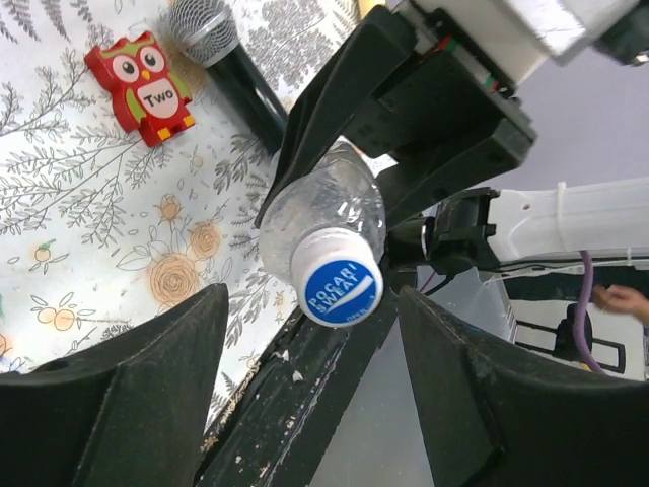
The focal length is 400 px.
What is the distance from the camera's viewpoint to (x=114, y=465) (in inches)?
2.79

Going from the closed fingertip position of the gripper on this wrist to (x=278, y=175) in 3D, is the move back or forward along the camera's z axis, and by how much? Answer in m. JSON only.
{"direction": "forward", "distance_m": 0.076}

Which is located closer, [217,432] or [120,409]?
[120,409]

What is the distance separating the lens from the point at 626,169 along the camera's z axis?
0.61m

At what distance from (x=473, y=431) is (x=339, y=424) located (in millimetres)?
392

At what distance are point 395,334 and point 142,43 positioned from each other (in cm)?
43.9

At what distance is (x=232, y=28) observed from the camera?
300mm

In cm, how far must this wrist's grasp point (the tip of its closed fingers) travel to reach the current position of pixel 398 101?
10.8

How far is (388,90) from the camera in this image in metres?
0.19

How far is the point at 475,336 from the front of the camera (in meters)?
0.10

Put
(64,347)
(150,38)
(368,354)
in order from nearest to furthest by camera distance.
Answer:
(64,347), (150,38), (368,354)

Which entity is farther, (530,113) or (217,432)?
(530,113)

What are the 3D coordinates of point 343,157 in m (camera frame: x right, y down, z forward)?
(0.013, -0.044, 0.197)

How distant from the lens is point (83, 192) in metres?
0.26

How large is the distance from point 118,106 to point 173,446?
0.25m

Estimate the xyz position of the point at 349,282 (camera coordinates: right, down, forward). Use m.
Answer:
(0.011, 0.012, 0.132)

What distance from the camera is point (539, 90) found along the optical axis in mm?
598

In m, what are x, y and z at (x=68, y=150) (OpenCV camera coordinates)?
(-0.159, -0.062, 0.252)

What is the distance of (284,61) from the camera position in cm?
41.0

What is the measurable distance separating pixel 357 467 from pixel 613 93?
61.0 cm

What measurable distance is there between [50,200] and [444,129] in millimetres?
233

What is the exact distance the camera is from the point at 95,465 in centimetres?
6.6

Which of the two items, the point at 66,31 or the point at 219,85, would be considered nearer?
the point at 66,31

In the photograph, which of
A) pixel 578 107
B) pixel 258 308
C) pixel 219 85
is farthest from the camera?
pixel 578 107

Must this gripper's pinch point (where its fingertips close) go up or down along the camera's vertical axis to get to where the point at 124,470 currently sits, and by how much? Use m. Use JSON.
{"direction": "down", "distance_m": 0.024}

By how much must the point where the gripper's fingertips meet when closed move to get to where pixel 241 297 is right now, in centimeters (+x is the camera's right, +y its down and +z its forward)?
(-6.4, 2.6, 19.8)

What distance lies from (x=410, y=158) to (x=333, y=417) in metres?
0.31
